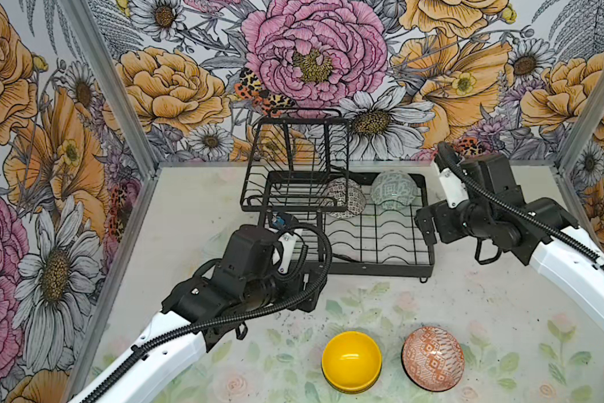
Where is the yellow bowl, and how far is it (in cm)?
(352, 362), 84.0 cm
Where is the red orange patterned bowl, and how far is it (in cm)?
(432, 359), 86.0 cm
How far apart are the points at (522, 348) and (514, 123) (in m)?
0.596
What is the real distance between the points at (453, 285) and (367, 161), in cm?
45.6
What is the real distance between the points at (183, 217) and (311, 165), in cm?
38.9
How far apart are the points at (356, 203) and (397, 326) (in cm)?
32.5
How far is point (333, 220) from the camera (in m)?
1.089
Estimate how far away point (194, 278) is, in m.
0.565
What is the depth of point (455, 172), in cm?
55.3
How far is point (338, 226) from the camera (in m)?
1.084
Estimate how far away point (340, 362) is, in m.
0.841
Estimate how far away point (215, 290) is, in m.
0.552
